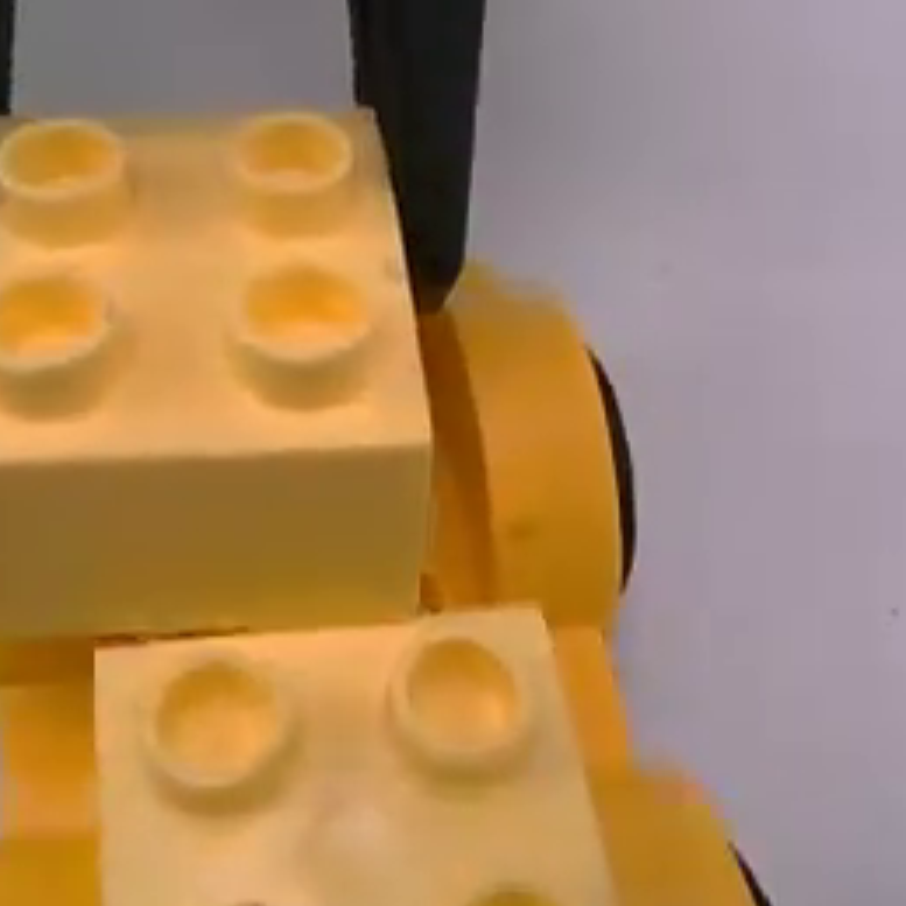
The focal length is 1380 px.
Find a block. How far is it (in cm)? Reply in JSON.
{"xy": [173, 439], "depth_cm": 8.6}
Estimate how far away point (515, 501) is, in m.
0.112
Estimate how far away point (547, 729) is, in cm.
9.0
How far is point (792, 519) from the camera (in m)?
0.147
